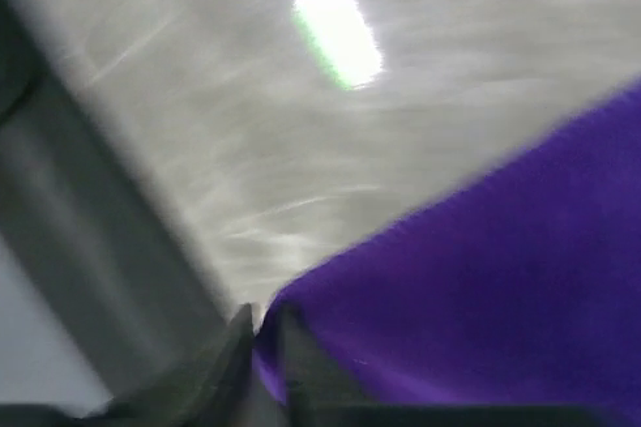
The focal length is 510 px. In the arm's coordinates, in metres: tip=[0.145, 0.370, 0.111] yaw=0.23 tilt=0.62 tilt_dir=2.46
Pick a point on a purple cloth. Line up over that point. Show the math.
Purple cloth: pixel (538, 286)
Where the gripper would land: (363, 214)
Gap right in the image ≈ 0.075 m
Gap up in the image ≈ -0.012 m
Image right, in the arm's axes = (cos(yaw), sin(yaw)) = (cos(0.23), sin(0.23)) = (0.974, 0.228)
Image up, in the arm's axes = (-sin(yaw), cos(yaw)) = (-0.228, 0.974)
Move = gap right * image right + gap up * image up = 0.075 * (0.974, 0.228) + (-0.012) * (-0.228, 0.974) = (0.076, 0.005) m
Goal = tip + move = (0.145, 0.370) + (0.076, 0.005) = (0.221, 0.375) m
Length of the move = sqrt(0.076^2 + 0.005^2) = 0.076 m
Lined up already (within 0.02 m)? 0.076 >= 0.02, so no
